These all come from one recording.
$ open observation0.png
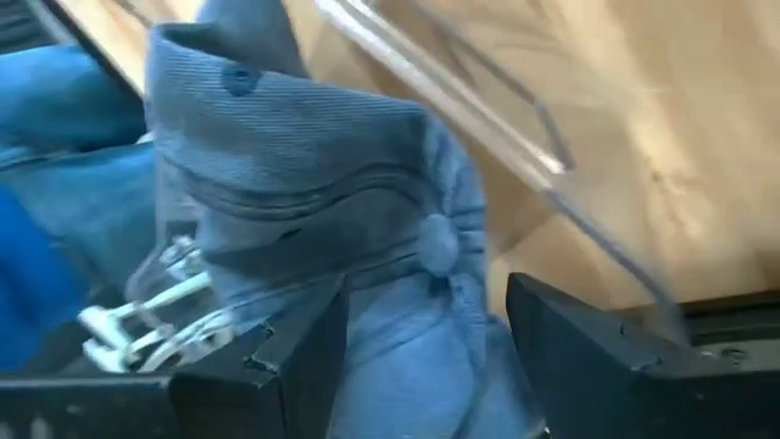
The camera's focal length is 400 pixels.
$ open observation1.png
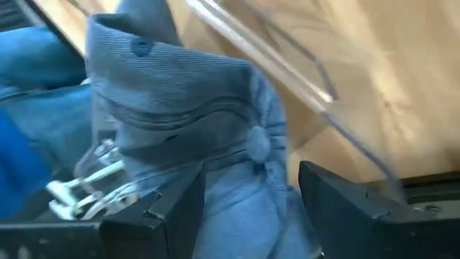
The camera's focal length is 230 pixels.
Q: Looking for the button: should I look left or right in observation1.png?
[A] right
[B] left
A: [B]
